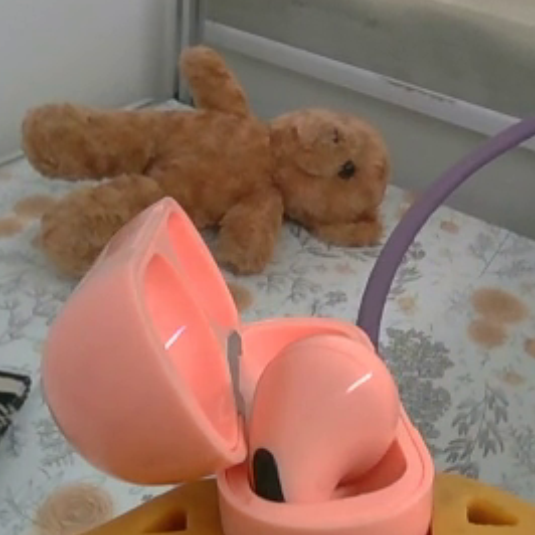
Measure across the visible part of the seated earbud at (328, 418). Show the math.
Actual size ≈ 1.5 cm
Edge pixels: (250, 418), (399, 418)
Size in pixels = 399 - 250 = 149 px
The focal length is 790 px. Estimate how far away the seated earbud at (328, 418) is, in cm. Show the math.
Distance = focal length * actual size / size in pixels = 790 * 1.5 / 149 = 8.0 cm
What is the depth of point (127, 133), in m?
0.641
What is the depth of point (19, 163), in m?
0.750
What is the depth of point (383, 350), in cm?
58.0
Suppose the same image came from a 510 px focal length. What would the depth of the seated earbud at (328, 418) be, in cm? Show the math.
Distance = focal length * actual size / size in pixels = 510 * 1.5 / 149 = 5.1 cm
